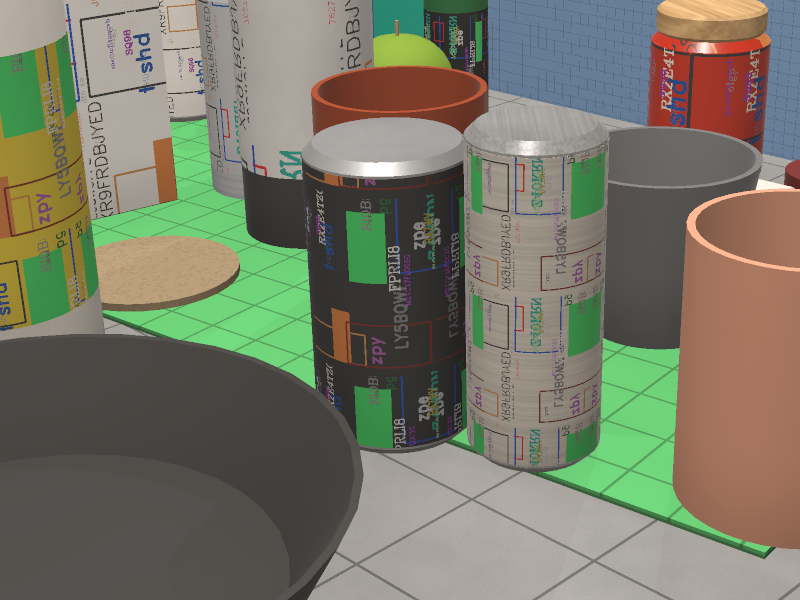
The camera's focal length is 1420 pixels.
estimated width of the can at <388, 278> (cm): 6
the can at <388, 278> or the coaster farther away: coaster
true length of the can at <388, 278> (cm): 13
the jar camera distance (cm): 81
